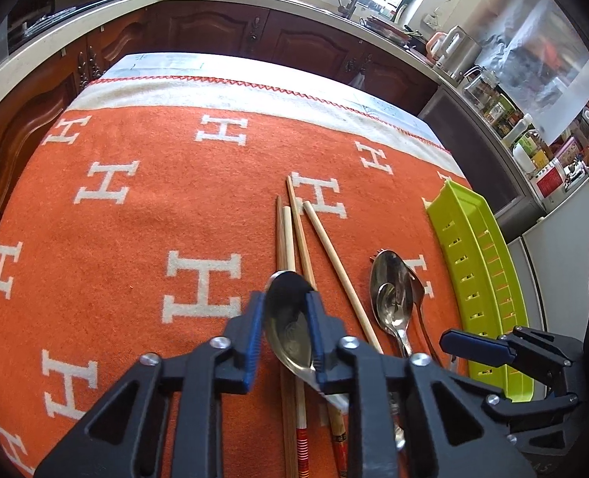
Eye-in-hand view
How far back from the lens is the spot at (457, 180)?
35.6 cm
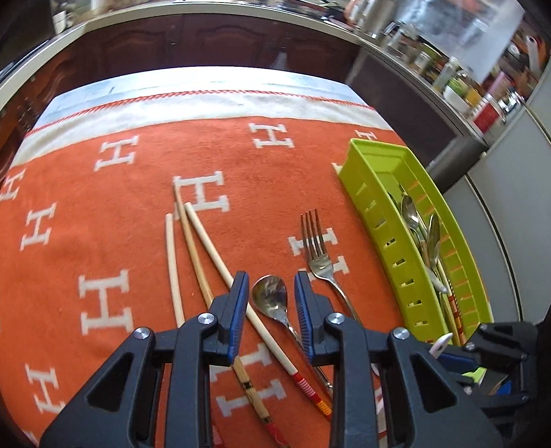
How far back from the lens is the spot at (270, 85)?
32.0 cm
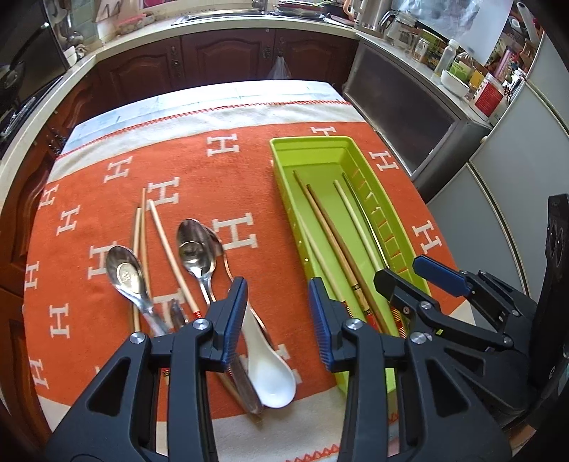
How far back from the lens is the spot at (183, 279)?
20.6 cm
